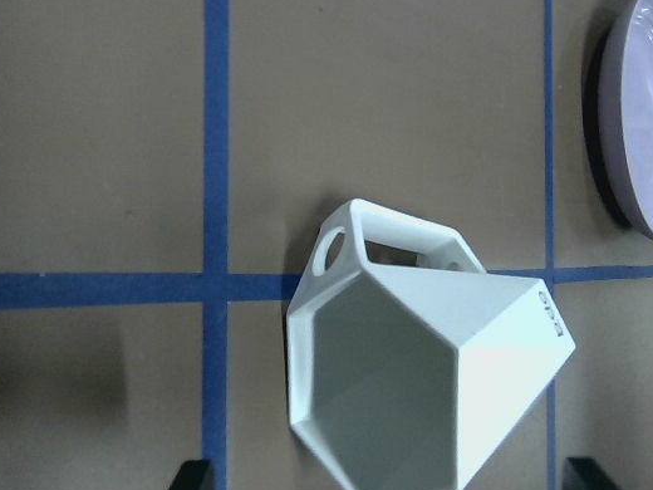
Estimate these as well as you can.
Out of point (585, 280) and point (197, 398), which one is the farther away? Point (585, 280) is further away.
